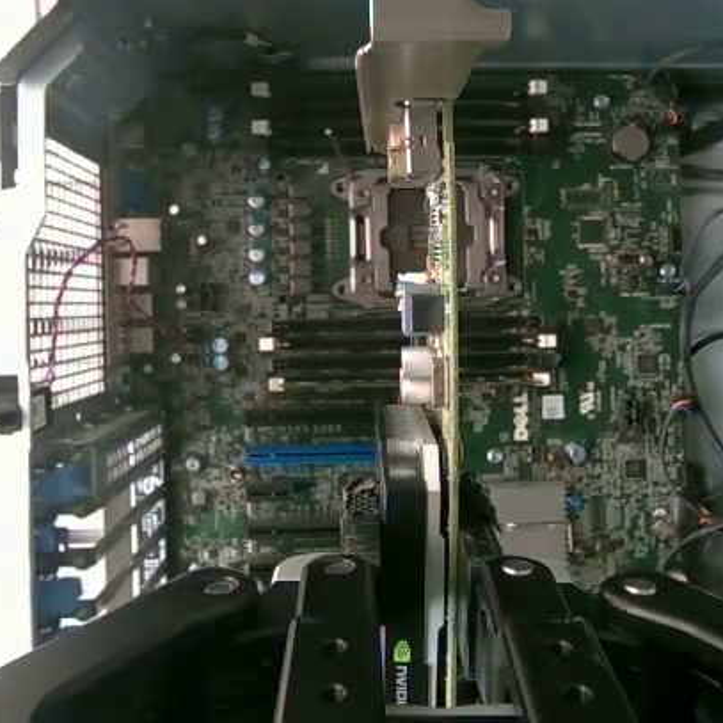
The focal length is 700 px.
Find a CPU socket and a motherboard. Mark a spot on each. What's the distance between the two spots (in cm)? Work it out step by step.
CPU socket: at (388, 208), depth: about 38.0 cm
Motherboard: at (272, 341), depth: about 36.3 cm
Offset in the image plane: about 9.3 cm
Depth offset = 38.0 - 36.3 = 1.7 cm
Distance = sqrt(offset in the image plane^2 + depth offset^2) = sqrt(9.3^2 + 1.7^2) = 9.5 cm
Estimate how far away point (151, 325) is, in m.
0.368
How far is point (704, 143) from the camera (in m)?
0.403
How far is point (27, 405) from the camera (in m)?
0.231
